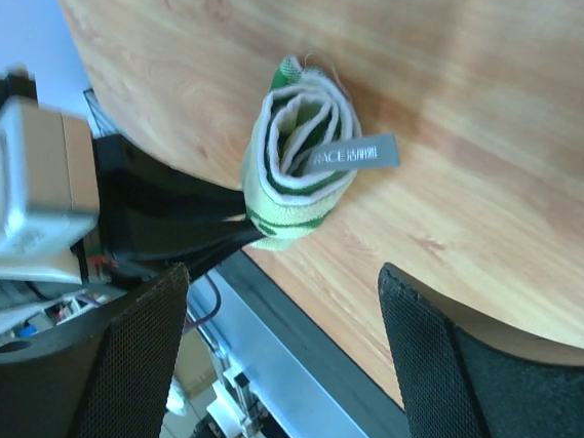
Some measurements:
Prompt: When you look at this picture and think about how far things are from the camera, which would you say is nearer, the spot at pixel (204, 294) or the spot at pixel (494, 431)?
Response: The spot at pixel (494, 431)

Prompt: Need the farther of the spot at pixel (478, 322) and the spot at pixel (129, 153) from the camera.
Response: The spot at pixel (129, 153)

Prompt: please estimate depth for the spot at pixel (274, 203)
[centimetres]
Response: 19.8 centimeters

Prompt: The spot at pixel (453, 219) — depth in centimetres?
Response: 19.2 centimeters

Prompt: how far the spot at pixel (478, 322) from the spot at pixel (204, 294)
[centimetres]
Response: 64.3 centimeters

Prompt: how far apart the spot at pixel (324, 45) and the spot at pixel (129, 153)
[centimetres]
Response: 11.0 centimeters

